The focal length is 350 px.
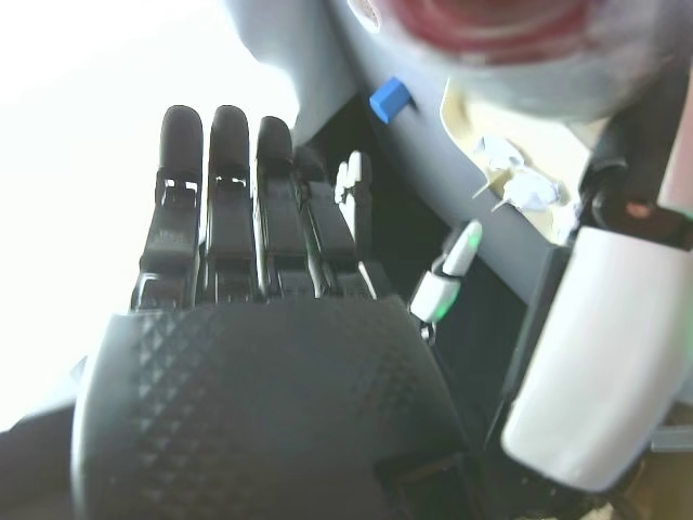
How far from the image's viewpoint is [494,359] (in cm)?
75.1

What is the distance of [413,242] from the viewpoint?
0.737m

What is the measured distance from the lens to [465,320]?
734mm
